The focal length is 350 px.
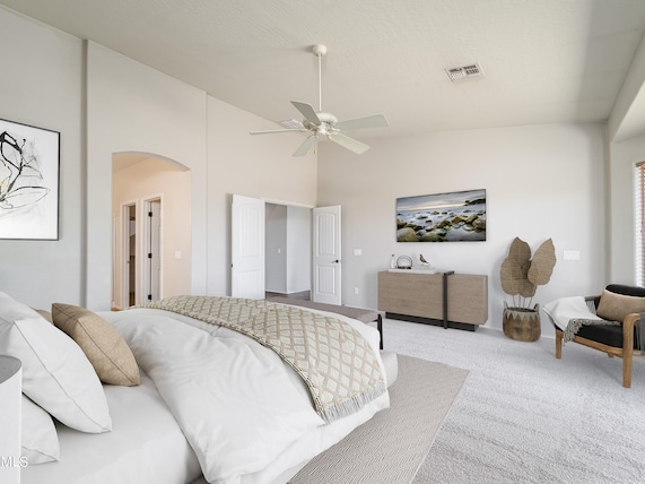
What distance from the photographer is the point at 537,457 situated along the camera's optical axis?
2.02 metres

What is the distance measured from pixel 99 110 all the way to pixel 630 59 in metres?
4.97

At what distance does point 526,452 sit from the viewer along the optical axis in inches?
81.2

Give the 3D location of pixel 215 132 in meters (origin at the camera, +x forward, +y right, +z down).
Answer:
(4.68, -1.47, -1.49)

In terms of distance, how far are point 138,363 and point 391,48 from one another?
3.21m

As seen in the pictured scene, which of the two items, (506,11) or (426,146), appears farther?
(426,146)

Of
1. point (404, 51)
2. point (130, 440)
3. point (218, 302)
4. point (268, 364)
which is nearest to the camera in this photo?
point (130, 440)

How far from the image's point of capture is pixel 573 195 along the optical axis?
460 centimetres

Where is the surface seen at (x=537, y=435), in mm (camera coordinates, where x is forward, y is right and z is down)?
(2246, 1352, 1224)

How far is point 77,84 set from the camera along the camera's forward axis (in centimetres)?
328

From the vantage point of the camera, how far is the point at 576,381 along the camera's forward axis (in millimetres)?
3129

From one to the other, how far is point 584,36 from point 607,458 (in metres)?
3.06

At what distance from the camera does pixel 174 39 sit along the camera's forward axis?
317 centimetres

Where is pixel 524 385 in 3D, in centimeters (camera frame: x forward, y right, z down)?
(305, 173, 123)

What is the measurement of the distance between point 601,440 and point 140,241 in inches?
248

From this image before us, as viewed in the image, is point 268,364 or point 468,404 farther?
point 468,404

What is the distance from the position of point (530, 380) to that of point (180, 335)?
3.03 meters

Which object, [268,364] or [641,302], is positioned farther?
[641,302]

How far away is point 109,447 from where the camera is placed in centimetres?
106

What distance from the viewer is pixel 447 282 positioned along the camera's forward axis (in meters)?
5.04

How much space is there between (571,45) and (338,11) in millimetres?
2014

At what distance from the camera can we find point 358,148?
3614mm

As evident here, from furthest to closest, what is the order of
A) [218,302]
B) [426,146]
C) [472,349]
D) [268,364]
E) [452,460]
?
[426,146]
[472,349]
[218,302]
[452,460]
[268,364]
